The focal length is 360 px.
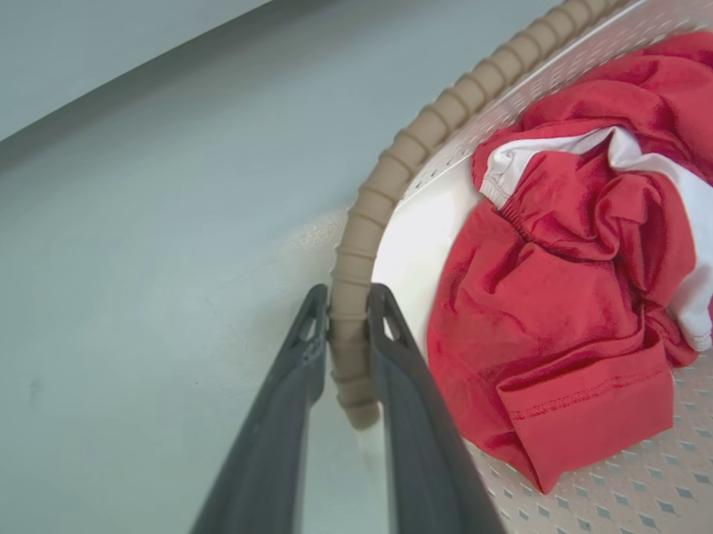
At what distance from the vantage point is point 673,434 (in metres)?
0.19

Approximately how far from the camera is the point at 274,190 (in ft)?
0.80

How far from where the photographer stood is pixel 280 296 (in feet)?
0.79

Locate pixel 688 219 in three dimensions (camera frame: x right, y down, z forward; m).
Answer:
(0.159, -0.023, 0.171)

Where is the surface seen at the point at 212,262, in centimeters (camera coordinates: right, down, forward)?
(-9.5, -0.3, 23.7)

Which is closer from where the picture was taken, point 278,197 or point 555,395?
point 555,395

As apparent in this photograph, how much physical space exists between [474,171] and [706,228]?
0.384 feet

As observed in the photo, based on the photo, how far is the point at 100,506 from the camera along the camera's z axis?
0.22 metres

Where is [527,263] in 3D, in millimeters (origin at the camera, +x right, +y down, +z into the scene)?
(91, -2, 193)

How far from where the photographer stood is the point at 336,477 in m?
0.24

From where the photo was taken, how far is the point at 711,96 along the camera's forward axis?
0.599 ft

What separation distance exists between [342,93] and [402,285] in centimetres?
14.3

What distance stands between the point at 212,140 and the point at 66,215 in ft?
0.34

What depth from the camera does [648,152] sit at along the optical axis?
19.1 centimetres

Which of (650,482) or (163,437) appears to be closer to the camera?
(650,482)

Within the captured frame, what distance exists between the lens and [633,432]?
7.29 inches

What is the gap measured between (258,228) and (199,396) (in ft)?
0.39

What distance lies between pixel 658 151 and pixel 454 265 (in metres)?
0.12

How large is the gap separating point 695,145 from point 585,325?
0.356ft

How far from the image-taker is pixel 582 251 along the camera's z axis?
0.19 metres

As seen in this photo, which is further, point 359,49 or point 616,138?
point 359,49
